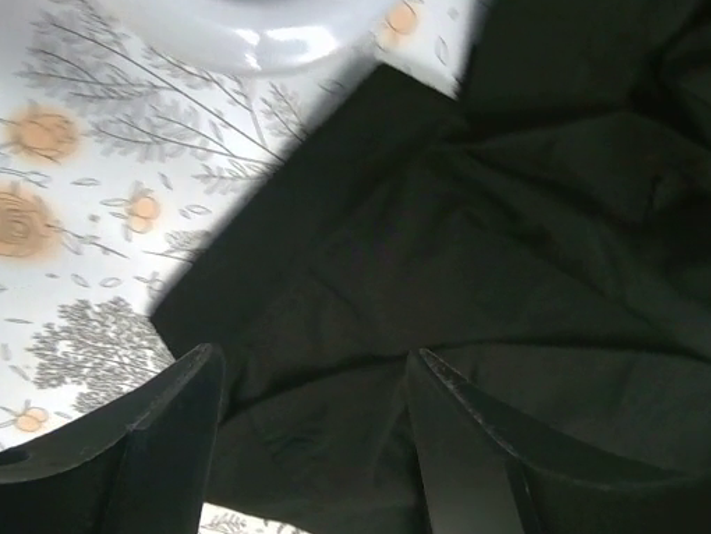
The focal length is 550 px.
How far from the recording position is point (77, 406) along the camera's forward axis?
249 mm

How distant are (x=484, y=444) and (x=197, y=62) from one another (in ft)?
0.304

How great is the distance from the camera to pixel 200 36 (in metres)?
0.112

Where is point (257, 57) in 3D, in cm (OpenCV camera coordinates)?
(-2.1, -4.5, 11.8)

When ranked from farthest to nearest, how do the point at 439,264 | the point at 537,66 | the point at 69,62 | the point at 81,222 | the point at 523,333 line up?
the point at 523,333
the point at 439,264
the point at 537,66
the point at 81,222
the point at 69,62

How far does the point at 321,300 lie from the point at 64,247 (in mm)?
116

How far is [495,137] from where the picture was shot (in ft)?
0.803

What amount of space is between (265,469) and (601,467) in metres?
0.235

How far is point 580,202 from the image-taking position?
273mm

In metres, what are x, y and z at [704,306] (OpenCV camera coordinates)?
(0.176, 0.020, 0.286)

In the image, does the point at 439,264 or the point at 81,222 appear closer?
the point at 81,222

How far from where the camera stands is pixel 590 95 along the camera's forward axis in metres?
0.254

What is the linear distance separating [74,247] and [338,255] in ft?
0.373

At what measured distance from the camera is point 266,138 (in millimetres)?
229

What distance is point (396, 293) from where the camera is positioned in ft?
0.900

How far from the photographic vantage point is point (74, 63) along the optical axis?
0.192 meters

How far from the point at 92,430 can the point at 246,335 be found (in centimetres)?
16.7

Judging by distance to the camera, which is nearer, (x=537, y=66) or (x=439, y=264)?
(x=537, y=66)

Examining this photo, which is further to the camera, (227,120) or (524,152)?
(524,152)

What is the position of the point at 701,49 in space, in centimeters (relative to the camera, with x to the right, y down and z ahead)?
(14.2, -8.9, 23.7)

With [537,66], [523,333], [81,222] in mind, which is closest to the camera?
[81,222]

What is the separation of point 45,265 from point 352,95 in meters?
0.143

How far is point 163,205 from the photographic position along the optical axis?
0.225m
